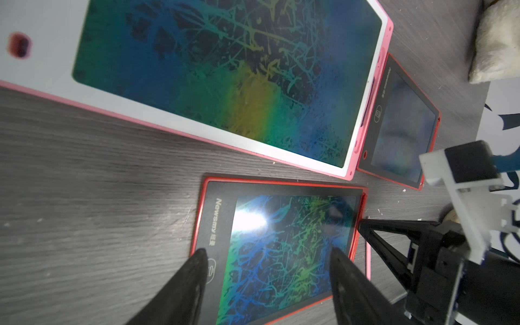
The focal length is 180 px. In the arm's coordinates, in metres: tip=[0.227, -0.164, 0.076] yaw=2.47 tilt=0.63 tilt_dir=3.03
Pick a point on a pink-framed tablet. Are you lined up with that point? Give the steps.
Pink-framed tablet: at (253, 77)
Where the gripper would land if it went straight down: (223, 216)
Offset right in the picture ≈ 0.026 m
Offset up in the picture ≈ 0.100 m
Picture right, in the arm's axes = (cos(yaw), sin(yaw)) = (cos(2.47), sin(2.47)) = (-0.783, 0.622)
Picture up, in the arm's axes = (-sin(yaw), cos(yaw)) = (-0.622, -0.783)
Move = offset right × picture right + offset up × picture up = 0.026 × (-0.783, 0.622) + 0.100 × (-0.622, -0.783) = (-0.083, -0.062) m
Goal = tip + move = (0.227, -0.164) + (-0.083, -0.062) = (0.144, -0.226) m
Length of the move = √((-0.083)² + (-0.062)²) = 0.104 m
Lined up (within 0.02 m)? 0.104 ≥ 0.02, so no
